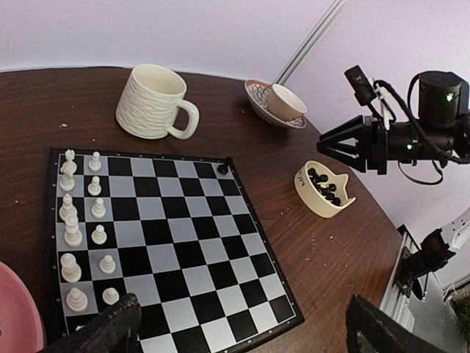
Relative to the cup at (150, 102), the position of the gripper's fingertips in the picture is lower.
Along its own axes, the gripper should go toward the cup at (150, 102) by 5.1 inches to the left and 2.3 inches up.
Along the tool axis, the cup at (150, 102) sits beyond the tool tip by 10.7 inches.
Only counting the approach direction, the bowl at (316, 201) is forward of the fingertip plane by 13.8 inches.
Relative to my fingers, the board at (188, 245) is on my left.
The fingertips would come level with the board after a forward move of 6.1 inches.
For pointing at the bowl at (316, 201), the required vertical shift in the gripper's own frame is down.
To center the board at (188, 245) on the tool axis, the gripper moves 2.5 inches to the left and 3.6 inches down.
